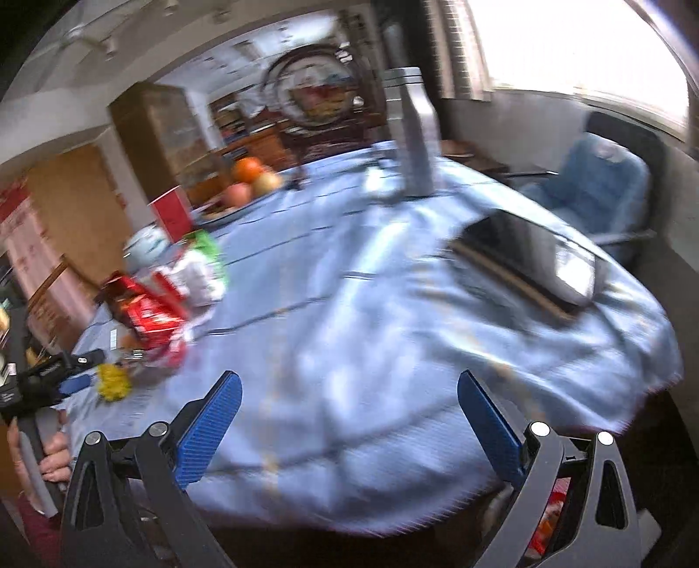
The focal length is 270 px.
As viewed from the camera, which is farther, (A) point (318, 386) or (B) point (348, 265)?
(B) point (348, 265)

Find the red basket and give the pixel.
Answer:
(545, 524)

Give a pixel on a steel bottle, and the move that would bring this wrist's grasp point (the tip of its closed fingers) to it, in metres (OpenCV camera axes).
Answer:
(413, 144), offset (0.091, -0.266, 0.220)

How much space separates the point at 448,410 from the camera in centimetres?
14.0

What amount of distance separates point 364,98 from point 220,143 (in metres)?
5.027

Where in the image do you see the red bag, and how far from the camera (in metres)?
(144,313), 0.214 metres

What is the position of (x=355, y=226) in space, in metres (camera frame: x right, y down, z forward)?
(0.005, -0.097, 0.358)

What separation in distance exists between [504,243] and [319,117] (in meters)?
0.552

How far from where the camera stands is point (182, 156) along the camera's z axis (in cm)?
210.7

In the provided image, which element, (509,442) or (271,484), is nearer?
(509,442)

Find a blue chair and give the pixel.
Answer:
[599,184]

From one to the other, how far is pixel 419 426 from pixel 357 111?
2.143 feet

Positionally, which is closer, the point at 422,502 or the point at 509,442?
the point at 509,442

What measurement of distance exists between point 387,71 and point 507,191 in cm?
25.4

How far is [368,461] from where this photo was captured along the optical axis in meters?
0.128

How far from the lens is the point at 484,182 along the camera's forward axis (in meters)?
0.371

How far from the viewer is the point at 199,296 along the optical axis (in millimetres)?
288

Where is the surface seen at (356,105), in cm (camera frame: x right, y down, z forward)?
(1.1, -45.7, 52.2)

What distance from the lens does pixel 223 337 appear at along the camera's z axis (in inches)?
10.23

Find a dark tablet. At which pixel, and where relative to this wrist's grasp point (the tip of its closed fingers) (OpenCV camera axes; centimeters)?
(532, 258), offset (15.8, -7.1, 6.7)

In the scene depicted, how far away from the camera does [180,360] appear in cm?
23.9

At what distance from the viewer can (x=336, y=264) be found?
0.997 ft
